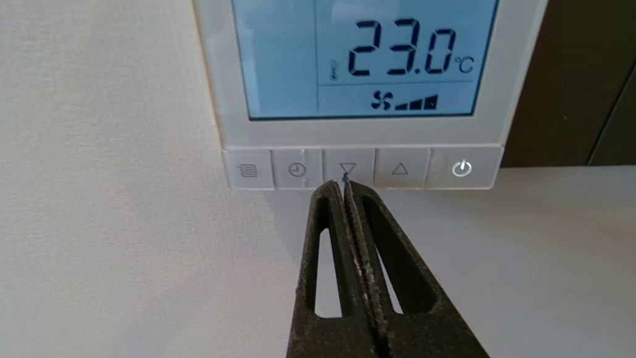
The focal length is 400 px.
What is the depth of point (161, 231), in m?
0.171
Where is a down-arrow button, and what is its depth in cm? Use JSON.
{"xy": [352, 160], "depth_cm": 12.4}
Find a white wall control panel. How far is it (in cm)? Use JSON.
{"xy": [363, 137], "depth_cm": 11.9}
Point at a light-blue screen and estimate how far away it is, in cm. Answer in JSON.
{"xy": [361, 50], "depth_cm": 10.5}
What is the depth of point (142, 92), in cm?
13.6
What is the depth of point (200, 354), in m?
0.217
